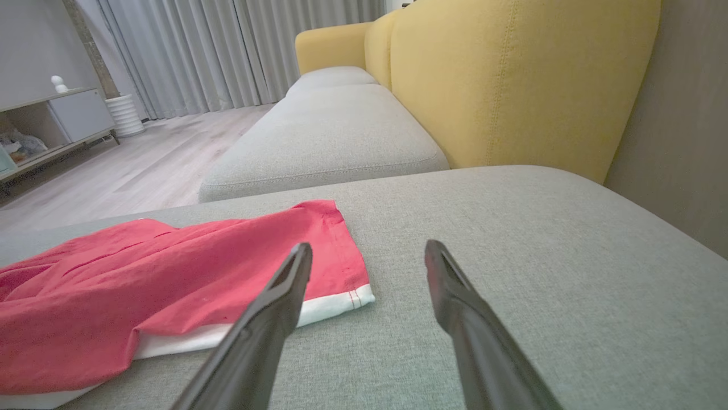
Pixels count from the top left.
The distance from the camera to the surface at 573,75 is 18.3 inches.
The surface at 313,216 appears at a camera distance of 11.5 inches.
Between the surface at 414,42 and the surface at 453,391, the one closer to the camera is the surface at 453,391.
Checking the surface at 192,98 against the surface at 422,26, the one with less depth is the surface at 422,26.
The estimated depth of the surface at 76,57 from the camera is 93.7 inches.
